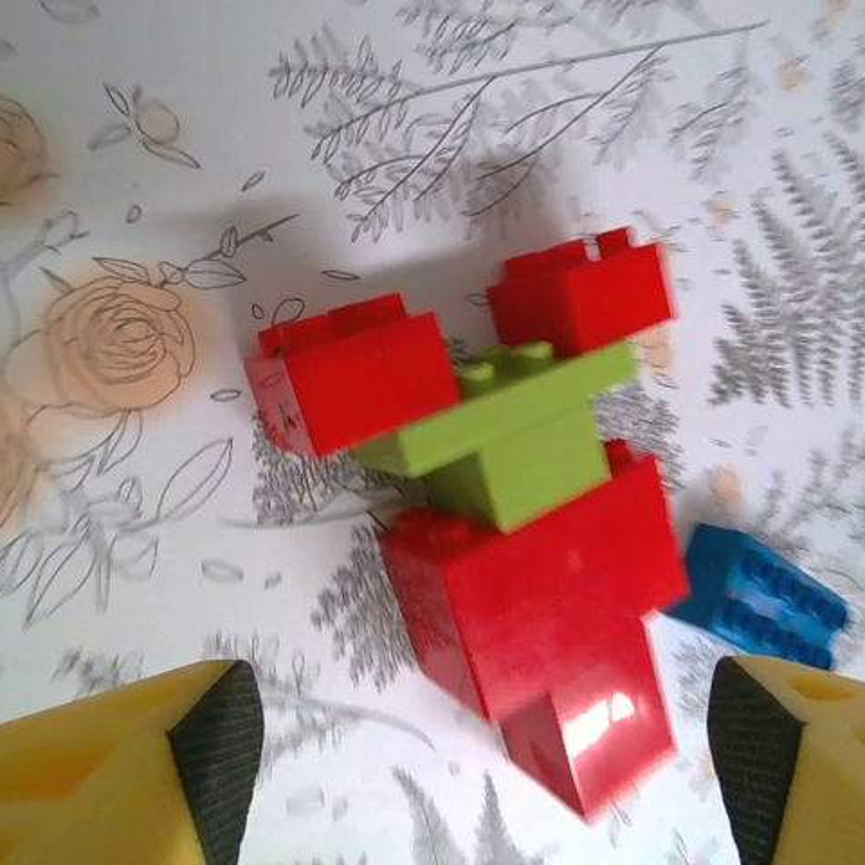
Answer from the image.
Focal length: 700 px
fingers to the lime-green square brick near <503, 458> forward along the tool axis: 6 centimeters.
